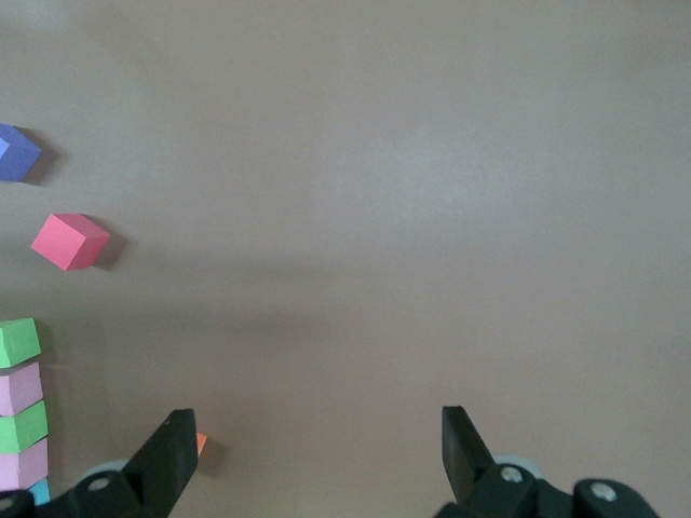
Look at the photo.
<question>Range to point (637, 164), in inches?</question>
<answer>23.9</answer>
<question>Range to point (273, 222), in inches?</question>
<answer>25.1</answer>
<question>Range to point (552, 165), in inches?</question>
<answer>24.1</answer>
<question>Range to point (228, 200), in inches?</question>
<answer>25.0</answer>
